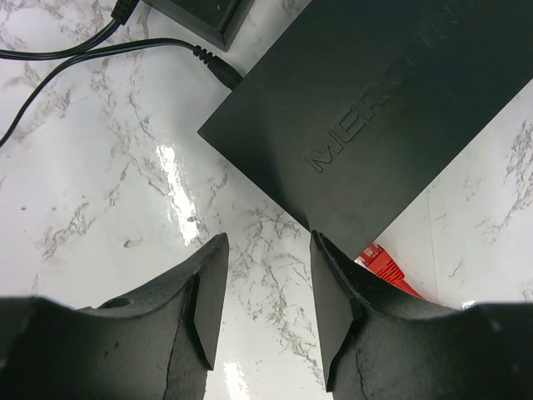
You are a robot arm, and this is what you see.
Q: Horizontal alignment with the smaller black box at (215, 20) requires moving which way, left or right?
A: left
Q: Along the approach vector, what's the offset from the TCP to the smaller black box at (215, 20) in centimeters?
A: Roughly 5.5 centimetres.
